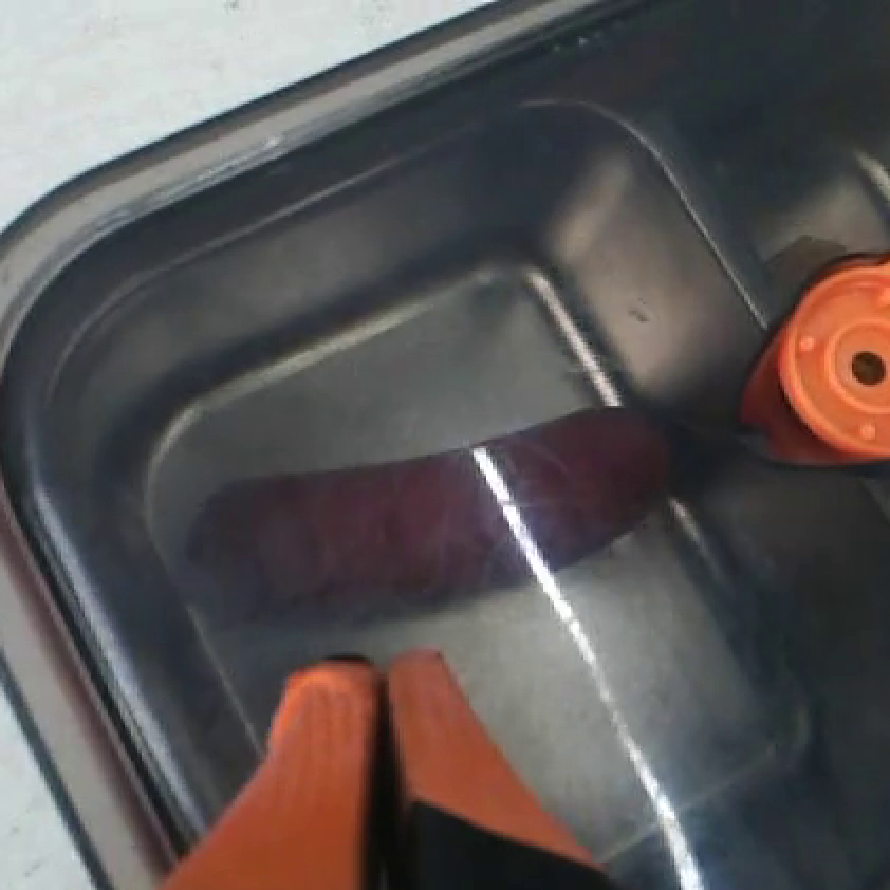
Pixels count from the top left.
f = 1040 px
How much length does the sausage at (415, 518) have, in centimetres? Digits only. 10
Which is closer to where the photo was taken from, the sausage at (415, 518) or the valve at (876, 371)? valve
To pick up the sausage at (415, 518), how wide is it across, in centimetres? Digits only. 3
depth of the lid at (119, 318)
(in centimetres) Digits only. 16
